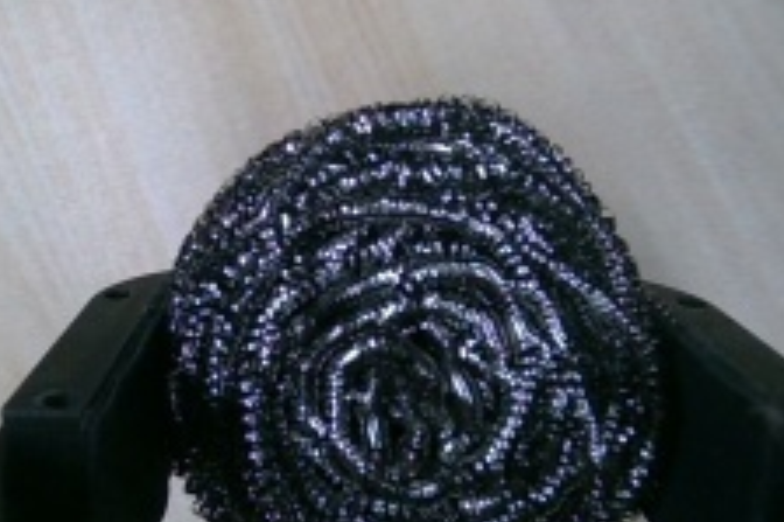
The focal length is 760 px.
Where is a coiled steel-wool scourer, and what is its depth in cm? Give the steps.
Pixel: (418, 376)
Endpoints: (176, 360), (652, 360)
Size in the image = 652 - 176 = 476 px
Real size ≈ 4.5 cm
Depth = focal length × real size / size in the image = 760 × 4.5 / 476 = 7.2 cm
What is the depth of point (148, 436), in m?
0.077
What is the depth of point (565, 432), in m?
0.066
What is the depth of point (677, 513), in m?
0.076
